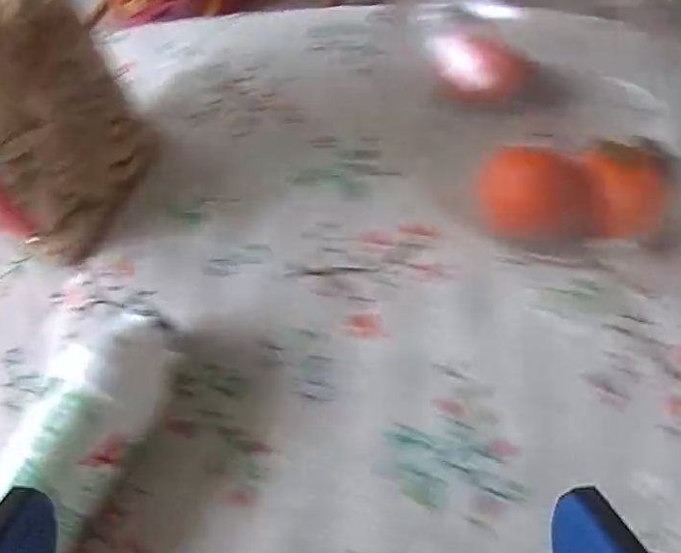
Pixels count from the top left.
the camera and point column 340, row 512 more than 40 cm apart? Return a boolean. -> false
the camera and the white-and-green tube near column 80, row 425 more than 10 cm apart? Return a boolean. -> true
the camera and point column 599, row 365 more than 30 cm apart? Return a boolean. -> false
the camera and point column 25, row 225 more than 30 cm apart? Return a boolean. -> false
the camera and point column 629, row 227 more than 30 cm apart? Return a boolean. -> false
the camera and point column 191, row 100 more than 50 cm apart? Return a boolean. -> false
